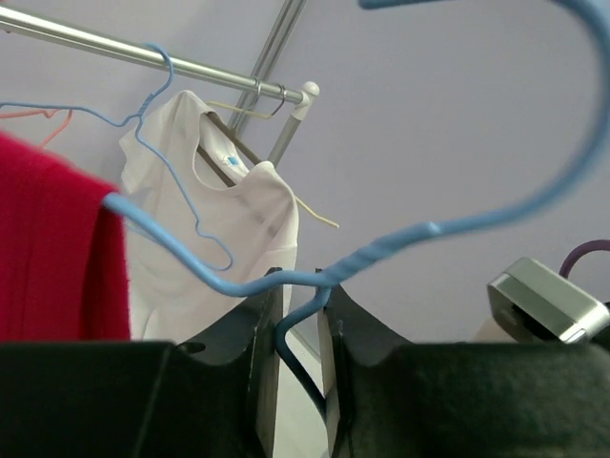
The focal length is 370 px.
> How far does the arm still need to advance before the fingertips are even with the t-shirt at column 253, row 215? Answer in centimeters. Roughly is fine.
In the pointing direction, the distance still to close between the jaws and the t-shirt at column 253, row 215 is 28 centimeters.
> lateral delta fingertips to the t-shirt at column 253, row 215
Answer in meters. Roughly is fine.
The lateral move that lines the hand up with the t-shirt at column 253, row 215 is 0.08 meters left.
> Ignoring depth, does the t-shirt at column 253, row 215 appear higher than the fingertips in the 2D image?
Yes.
